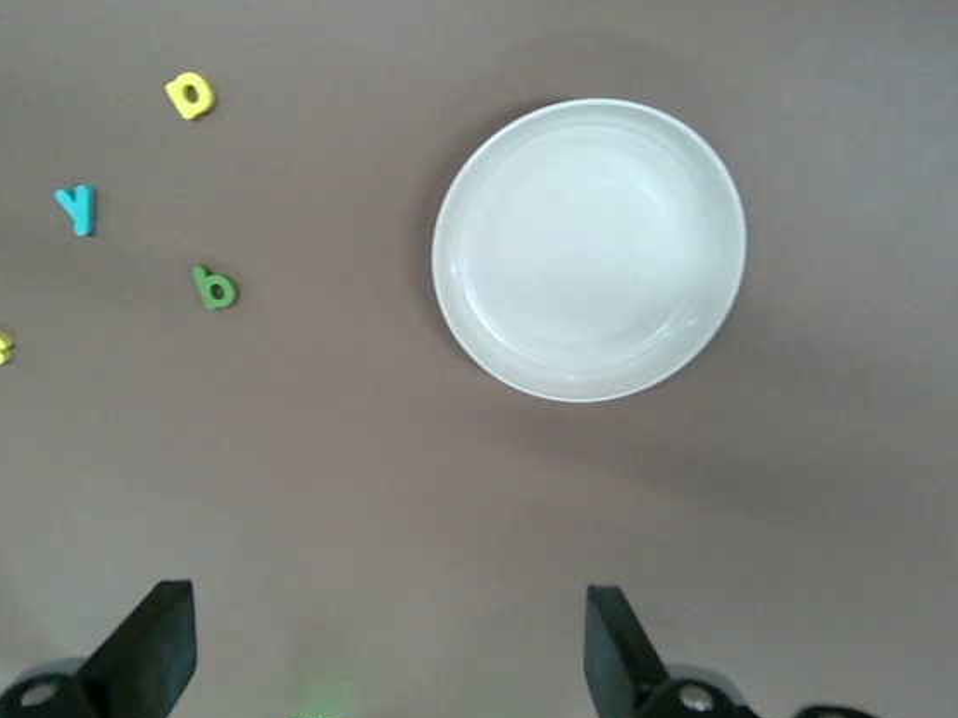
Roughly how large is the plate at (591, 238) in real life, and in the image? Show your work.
Physical span ≈ 19.8 cm
Opposite edges: (433, 250), (745, 250)
Span in the image = 745 - 433 = 312 px
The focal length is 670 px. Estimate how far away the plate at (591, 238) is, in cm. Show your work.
Distance from the camera = focal length * physical span / span in the image = 670 * 19.8 / 312 = 42.5 cm
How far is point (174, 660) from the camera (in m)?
0.139
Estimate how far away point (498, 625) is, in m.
0.572
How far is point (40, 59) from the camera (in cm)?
42.9
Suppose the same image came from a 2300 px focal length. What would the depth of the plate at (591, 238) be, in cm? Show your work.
Distance from the camera = focal length * physical span / span in the image = 2300 * 19.8 / 312 = 146.0 cm
